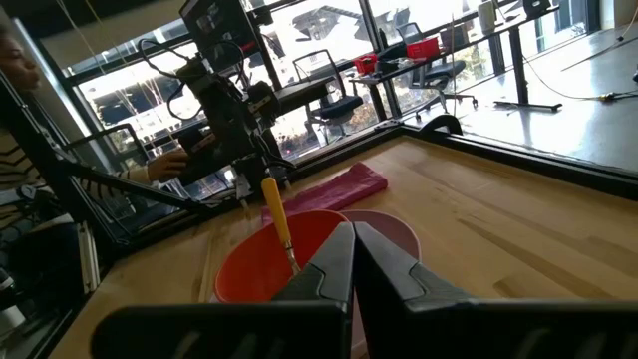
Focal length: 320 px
- In terms of distance to the camera, which is greater: the point at (30, 149) or the point at (595, 235)? Format: JSON
- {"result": "point at (30, 149)"}
- Find the depth of the point at (428, 229). [centimeters] Format: JSON
- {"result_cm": 42.0}
- Which would the camera see as farther away: the point at (561, 163) or the point at (402, 55)? Format: JSON
- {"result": "point at (402, 55)"}
- Camera distance of the point at (67, 33)? [centimeters] Format: JSON
- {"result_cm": 316.8}
- The point at (309, 169) is how far from the camera? [centimeters] Format: JSON
- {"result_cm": 78.8}
- What's the spatial distance between the point at (428, 229) and the point at (595, 235)? [centimeters] Format: JSON
- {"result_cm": 16.9}
